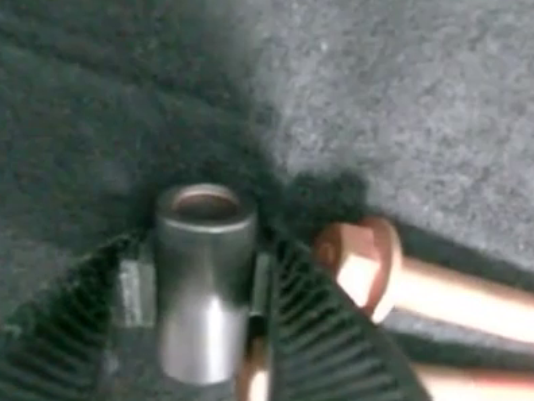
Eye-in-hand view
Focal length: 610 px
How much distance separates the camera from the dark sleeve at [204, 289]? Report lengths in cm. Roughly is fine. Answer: 12 cm
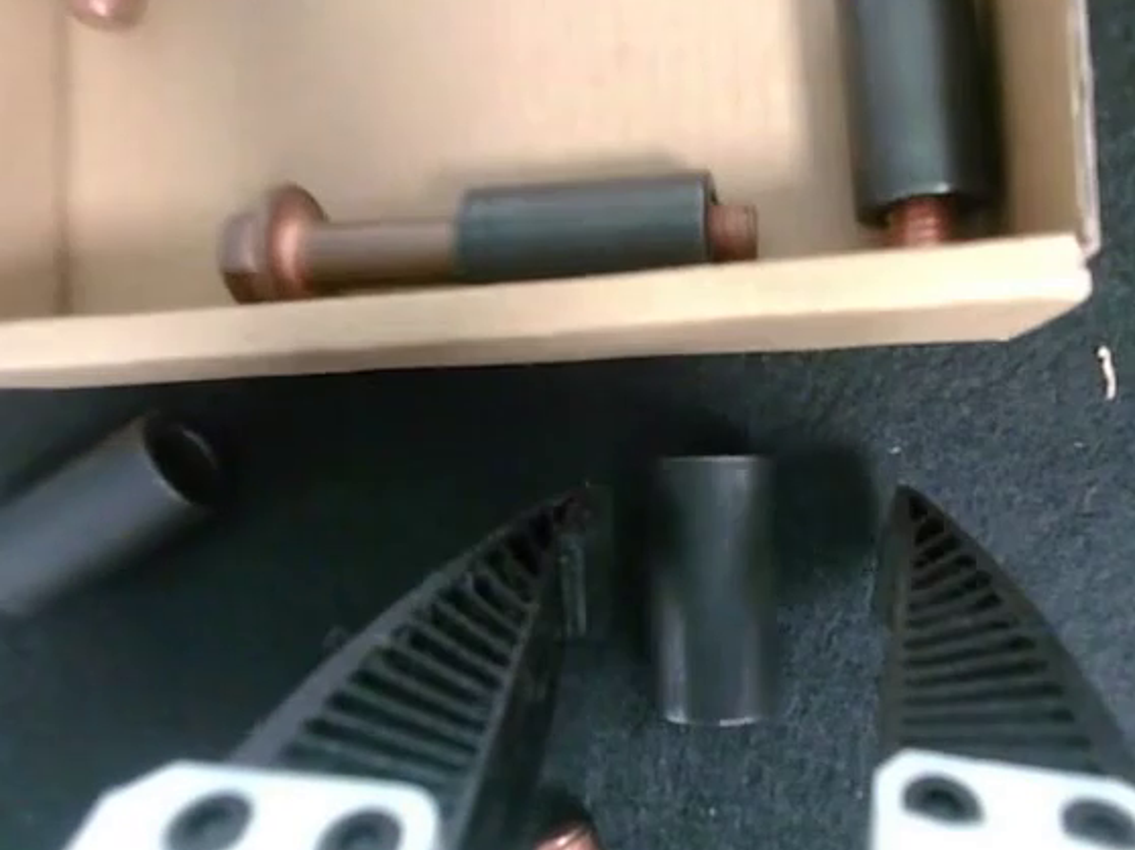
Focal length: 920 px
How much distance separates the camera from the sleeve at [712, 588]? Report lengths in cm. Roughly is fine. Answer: 13 cm
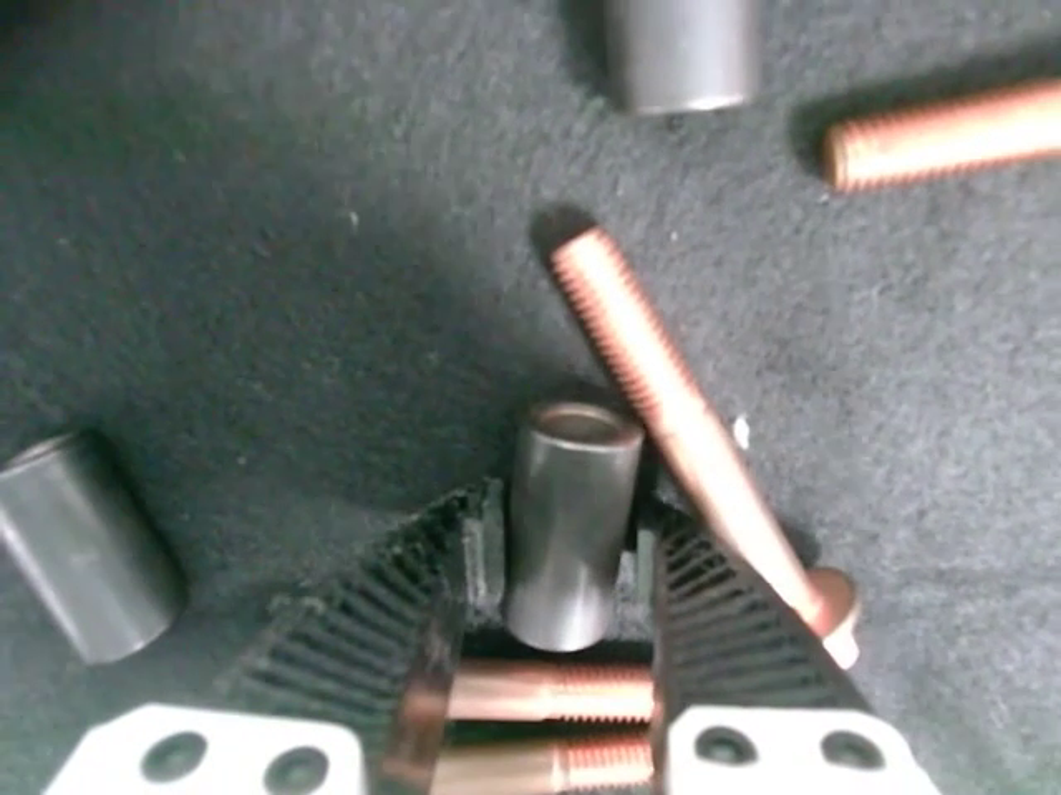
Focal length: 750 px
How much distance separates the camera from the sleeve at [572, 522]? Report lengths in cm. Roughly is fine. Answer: 12 cm
